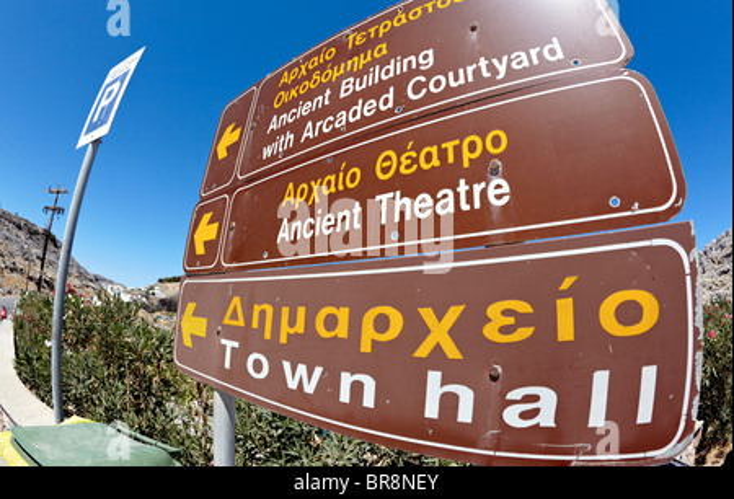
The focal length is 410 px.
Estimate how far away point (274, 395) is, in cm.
191.5
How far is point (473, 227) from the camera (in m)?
1.59
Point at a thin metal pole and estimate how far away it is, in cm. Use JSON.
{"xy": [64, 282], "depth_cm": 317.0}
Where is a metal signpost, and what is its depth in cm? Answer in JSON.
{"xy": [93, 142], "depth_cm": 313.3}
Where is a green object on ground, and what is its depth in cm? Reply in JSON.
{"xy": [88, 447], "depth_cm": 225.4}
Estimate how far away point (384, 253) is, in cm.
176.0
